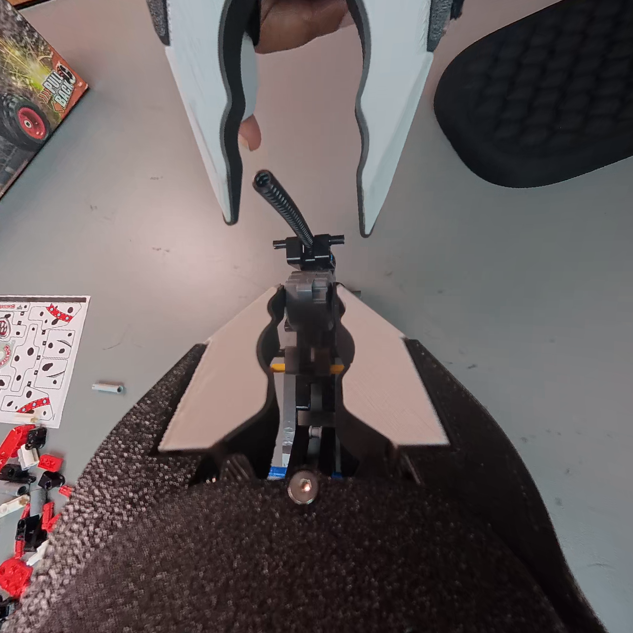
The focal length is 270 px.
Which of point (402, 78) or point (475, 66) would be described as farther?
point (475, 66)

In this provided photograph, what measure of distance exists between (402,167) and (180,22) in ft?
0.527

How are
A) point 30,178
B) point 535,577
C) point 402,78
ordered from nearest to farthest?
point 535,577
point 402,78
point 30,178

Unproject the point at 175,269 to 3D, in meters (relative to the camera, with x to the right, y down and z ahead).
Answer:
(-0.117, -0.039, 0.219)

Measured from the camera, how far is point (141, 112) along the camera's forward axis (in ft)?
0.885

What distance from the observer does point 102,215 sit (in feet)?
0.810

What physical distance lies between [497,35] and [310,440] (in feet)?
1.007

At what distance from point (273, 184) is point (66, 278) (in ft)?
0.844

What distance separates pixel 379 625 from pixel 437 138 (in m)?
0.260

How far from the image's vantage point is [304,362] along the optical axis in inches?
5.46

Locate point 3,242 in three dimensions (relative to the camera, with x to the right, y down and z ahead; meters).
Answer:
(-0.307, -0.073, 0.260)

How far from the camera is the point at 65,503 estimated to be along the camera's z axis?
184mm

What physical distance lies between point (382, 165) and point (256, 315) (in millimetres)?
78

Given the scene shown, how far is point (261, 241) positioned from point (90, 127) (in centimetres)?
24.5

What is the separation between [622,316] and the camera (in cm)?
15.6

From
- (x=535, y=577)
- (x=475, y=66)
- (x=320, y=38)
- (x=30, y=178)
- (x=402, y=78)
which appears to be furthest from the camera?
(x=30, y=178)

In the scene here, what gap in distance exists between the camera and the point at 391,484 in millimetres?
52

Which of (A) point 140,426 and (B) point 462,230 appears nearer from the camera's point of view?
(A) point 140,426

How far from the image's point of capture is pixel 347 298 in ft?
0.401

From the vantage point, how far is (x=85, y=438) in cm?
19.8

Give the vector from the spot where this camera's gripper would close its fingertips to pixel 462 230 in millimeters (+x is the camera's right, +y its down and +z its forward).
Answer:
(101, -46, 32)

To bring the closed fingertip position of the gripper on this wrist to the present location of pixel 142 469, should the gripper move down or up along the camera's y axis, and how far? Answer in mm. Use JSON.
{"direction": "down", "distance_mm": 48}

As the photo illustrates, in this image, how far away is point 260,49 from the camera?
132 mm

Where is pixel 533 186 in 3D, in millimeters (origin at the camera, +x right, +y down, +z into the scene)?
(148, -89, 181)

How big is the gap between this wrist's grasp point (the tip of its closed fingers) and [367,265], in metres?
0.058

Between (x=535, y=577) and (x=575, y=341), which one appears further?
(x=575, y=341)

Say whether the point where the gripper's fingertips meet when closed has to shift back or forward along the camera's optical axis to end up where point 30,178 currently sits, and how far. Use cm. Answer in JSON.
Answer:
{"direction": "forward", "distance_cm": 12.2}
